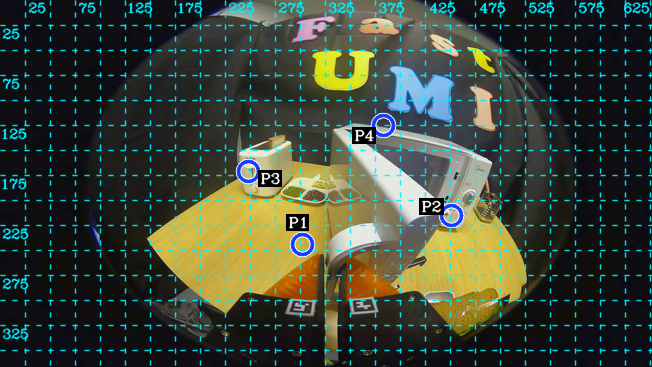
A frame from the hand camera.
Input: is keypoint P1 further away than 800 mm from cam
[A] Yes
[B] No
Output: [B]
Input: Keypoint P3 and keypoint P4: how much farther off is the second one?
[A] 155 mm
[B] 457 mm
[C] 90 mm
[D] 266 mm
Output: [D]
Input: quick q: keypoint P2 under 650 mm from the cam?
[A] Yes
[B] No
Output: [A]
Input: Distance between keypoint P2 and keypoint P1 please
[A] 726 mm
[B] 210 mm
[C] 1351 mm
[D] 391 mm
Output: [D]
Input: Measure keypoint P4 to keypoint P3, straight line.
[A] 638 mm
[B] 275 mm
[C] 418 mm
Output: [A]
